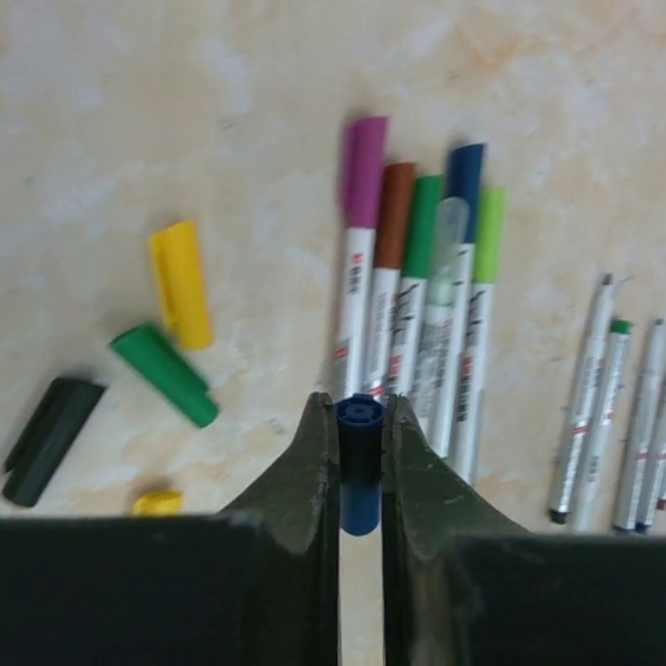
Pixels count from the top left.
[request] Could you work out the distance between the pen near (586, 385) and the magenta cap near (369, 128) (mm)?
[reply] 180 mm
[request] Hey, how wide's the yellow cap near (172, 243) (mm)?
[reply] 15 mm
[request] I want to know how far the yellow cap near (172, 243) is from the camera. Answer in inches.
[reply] 7.4 in
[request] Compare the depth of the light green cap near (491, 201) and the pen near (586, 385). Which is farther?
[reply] the pen
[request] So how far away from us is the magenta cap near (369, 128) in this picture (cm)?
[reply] 22.0 cm
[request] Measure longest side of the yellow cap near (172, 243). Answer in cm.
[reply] 3.9 cm
